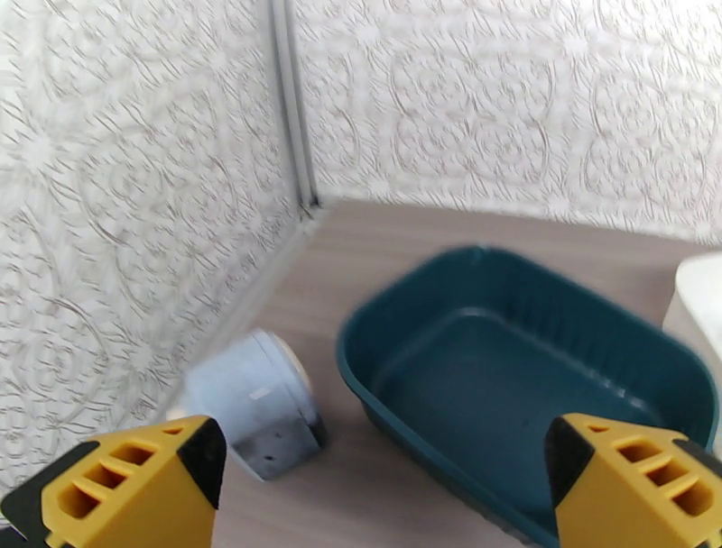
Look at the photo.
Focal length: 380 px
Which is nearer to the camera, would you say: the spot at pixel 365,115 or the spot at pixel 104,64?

the spot at pixel 104,64

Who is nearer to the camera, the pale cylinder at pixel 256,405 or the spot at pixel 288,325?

the pale cylinder at pixel 256,405

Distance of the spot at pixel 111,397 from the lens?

25.0 cm

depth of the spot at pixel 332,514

19.4 cm

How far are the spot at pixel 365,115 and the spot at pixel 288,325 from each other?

28.2 cm

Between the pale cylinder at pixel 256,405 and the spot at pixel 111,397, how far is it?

18.5 cm

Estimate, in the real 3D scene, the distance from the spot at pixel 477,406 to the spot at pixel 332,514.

12.5 cm

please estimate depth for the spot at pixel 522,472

20.3 cm

